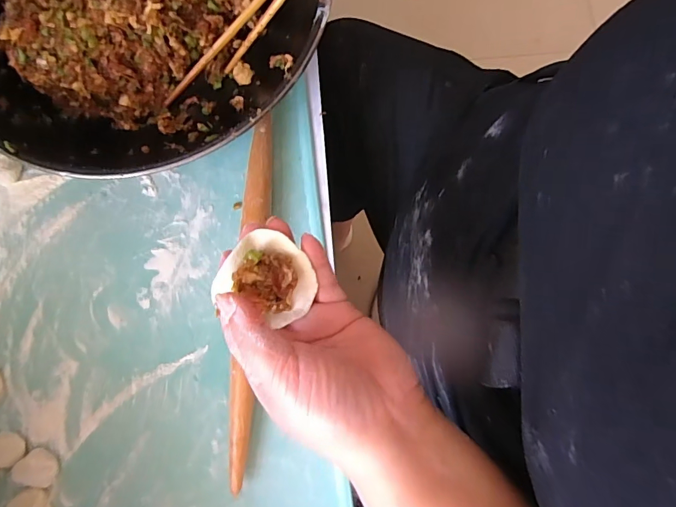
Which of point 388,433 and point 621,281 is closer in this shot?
point 621,281

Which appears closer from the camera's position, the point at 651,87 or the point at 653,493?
the point at 653,493

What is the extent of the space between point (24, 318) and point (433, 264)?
347 millimetres

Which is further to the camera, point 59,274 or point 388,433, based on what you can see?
point 59,274

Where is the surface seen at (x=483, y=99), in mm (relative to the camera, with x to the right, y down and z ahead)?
(130, -138, 383)

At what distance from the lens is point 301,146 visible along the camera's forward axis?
1.295ft

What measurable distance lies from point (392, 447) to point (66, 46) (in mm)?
377

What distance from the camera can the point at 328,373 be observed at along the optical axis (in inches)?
7.94

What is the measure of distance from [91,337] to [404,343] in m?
0.262

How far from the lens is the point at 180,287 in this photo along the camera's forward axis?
372 millimetres

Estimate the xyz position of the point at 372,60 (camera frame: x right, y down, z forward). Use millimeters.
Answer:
(39, -220, 482)

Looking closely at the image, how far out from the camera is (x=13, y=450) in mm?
345

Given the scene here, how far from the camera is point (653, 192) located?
16.0cm

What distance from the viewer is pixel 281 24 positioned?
0.415 metres

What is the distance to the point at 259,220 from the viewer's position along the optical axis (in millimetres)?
353

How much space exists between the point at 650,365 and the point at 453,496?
0.106 meters

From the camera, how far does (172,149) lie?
1.209 ft

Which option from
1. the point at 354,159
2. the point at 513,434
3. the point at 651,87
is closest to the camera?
the point at 651,87

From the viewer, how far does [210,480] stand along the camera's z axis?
347 mm

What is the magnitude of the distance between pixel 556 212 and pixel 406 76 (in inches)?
12.84

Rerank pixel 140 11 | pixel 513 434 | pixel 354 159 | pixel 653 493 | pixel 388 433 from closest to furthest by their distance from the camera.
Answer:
pixel 653 493 < pixel 388 433 < pixel 513 434 < pixel 140 11 < pixel 354 159

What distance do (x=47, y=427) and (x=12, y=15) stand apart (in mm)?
335

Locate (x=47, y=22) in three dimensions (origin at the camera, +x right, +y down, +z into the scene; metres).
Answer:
(-0.236, -0.188, 0.334)
